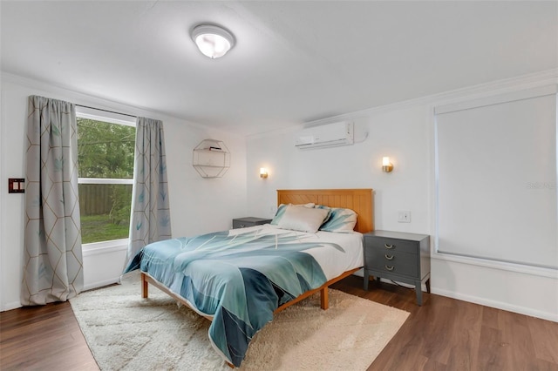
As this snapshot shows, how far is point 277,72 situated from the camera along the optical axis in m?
2.40

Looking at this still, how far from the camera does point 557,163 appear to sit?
231 cm

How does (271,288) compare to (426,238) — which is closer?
(271,288)

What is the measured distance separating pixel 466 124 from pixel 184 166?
3.75 metres

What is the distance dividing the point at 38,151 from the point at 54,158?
0.47 feet

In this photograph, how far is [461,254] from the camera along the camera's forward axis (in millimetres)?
2812

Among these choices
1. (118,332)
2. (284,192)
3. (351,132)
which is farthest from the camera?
(284,192)

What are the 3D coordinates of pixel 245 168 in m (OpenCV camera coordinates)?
(-0.66, -0.33, 5.05)

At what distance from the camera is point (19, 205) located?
2596 millimetres

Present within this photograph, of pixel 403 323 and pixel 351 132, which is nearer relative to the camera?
pixel 403 323

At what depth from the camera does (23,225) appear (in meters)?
2.61

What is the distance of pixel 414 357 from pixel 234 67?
8.75 ft

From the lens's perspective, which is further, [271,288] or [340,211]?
[340,211]

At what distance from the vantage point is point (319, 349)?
1886 mm

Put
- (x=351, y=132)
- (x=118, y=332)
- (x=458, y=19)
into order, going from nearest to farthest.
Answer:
(x=458, y=19)
(x=118, y=332)
(x=351, y=132)

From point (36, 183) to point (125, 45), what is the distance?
1.79 m

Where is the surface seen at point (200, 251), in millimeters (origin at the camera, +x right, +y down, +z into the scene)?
(-712, 594, 2326)

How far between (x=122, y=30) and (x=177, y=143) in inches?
89.5

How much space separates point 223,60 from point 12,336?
2.81m

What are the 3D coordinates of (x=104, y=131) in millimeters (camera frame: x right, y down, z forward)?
(-2264, -694, 3338)

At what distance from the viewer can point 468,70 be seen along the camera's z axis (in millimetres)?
2361

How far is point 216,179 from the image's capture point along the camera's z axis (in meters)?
4.54

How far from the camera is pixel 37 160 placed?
2629mm
